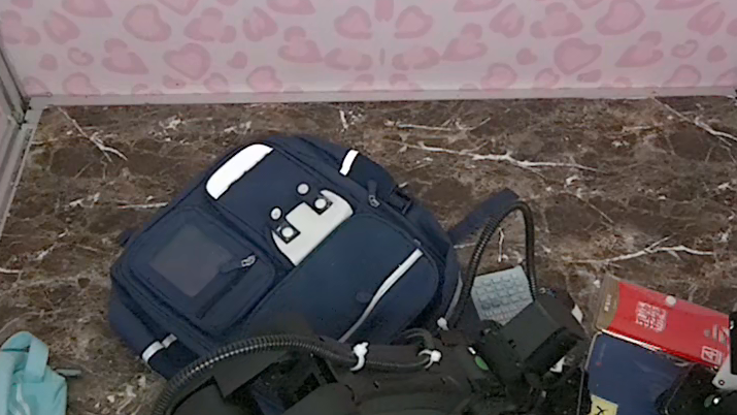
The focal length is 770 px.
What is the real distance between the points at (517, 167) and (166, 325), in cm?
55.1
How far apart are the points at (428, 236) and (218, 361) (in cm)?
55.8
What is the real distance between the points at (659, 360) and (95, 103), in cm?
90.7
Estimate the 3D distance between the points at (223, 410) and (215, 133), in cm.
69.1
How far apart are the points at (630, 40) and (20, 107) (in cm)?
97.8
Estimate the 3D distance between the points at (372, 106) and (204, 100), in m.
0.27
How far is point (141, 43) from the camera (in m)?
1.19
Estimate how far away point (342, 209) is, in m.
1.01
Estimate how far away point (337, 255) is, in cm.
96.4
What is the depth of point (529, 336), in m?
0.73
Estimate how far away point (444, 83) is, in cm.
125.2
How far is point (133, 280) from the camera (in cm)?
96.2
